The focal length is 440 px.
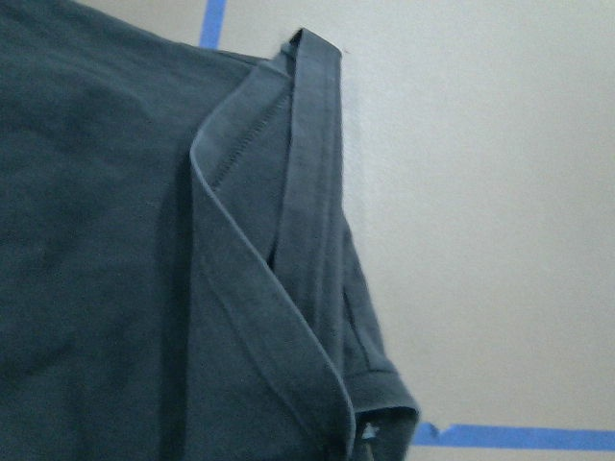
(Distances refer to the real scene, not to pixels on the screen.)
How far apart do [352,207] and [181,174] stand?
8.6 centimetres

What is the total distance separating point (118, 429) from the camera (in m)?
0.161

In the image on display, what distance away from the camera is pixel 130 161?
19.7 centimetres

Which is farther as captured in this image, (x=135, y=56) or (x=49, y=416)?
(x=135, y=56)

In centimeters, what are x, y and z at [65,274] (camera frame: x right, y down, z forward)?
(-9.4, 1.8, 17.2)

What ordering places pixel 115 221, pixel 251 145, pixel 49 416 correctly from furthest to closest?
pixel 251 145 → pixel 115 221 → pixel 49 416

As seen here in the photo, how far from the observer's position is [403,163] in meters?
0.248

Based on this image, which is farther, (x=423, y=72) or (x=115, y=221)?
(x=423, y=72)

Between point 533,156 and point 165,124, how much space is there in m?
0.220

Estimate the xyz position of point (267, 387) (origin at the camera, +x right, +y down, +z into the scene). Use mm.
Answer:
(-15, 60, 167)

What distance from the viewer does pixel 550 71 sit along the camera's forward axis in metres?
0.311

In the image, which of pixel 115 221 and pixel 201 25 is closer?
pixel 115 221

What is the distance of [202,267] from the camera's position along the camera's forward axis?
0.184 metres

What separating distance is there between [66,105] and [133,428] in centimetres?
13.7

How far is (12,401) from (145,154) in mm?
109

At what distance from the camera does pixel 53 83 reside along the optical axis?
19.4 centimetres

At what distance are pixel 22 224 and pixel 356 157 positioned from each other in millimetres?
157

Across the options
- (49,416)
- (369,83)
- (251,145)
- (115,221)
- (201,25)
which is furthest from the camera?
(369,83)

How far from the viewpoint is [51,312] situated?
0.542ft

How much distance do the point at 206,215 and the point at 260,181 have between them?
0.033 m

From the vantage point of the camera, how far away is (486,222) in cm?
25.2

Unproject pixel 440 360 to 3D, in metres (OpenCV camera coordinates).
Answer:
(0.064, 0.064, 0.216)

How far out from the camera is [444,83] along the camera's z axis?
0.277 metres
